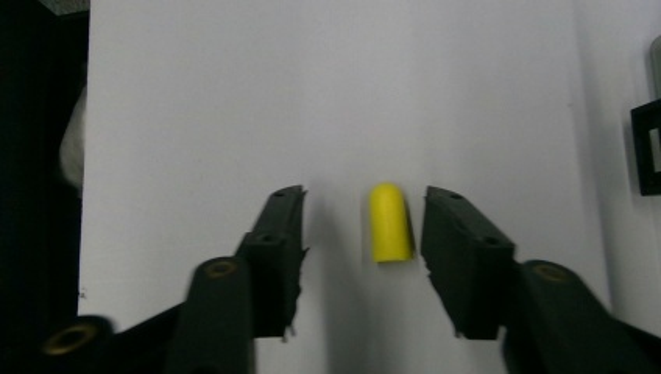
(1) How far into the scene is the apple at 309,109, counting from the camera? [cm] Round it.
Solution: No apple in view, so I can't say.
